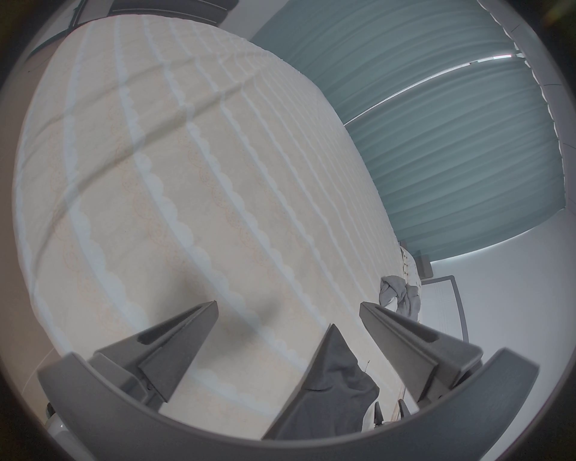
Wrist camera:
Pixel (294, 175) lies at roughly 29cm from the camera.
Pixel (260, 344) is at a depth of 15cm.
From the lens, pixel (387, 118) is about 102cm away.
